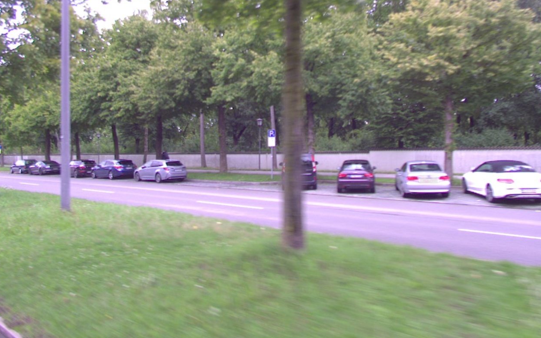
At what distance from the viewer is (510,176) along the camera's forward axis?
14100mm

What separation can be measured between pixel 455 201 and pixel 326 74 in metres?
10.7

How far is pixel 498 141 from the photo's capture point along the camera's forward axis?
29.1m

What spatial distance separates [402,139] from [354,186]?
51.1 feet

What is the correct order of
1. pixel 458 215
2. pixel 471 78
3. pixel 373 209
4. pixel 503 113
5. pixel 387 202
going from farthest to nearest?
pixel 503 113 > pixel 471 78 > pixel 387 202 > pixel 373 209 > pixel 458 215

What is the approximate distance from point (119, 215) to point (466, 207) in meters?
11.0

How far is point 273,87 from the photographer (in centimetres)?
2459

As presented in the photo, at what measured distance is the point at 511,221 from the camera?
10513 mm

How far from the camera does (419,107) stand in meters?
31.8

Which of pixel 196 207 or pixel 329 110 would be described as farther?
pixel 329 110

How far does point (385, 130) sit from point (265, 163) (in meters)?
13.7

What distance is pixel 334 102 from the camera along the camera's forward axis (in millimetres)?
23572

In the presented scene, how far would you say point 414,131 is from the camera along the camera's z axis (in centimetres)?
3249

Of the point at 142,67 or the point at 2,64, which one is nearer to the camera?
the point at 2,64

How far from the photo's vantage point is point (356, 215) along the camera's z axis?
11.6 metres

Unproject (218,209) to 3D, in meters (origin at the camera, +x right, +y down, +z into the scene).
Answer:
(-1.58, 1.19, 13.27)

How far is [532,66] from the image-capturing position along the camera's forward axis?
20186 mm

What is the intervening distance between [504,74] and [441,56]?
147 inches

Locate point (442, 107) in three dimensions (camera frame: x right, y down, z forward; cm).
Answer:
(827, -286, 2038)

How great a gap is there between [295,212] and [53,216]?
633 centimetres

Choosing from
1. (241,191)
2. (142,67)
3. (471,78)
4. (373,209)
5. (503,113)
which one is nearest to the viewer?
(373,209)

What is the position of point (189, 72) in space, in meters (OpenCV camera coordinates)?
(-5.01, -5.80, 26.66)

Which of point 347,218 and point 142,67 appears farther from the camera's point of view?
point 142,67
